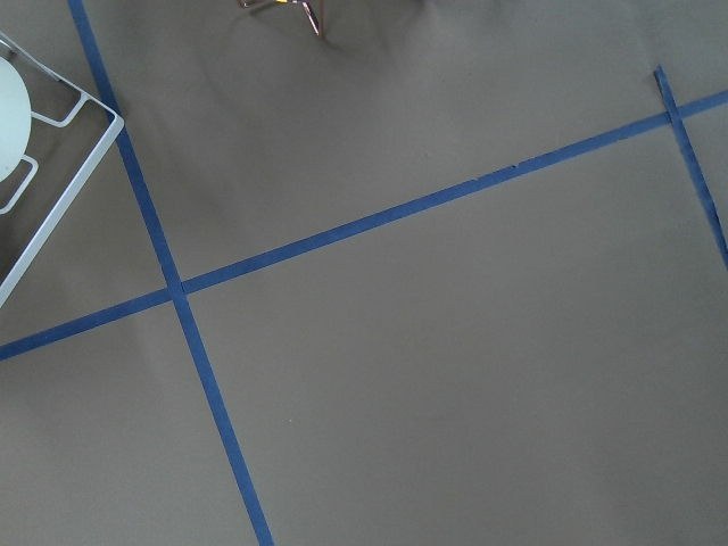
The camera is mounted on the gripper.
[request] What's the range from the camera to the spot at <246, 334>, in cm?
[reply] about 38.3 centimeters
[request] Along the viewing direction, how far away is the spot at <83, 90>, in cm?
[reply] about 38.0 centimeters
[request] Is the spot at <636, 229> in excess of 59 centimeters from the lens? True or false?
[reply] false
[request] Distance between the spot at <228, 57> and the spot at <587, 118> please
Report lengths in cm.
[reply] about 27.6 centimeters
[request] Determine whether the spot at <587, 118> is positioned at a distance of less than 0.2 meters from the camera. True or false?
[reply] false
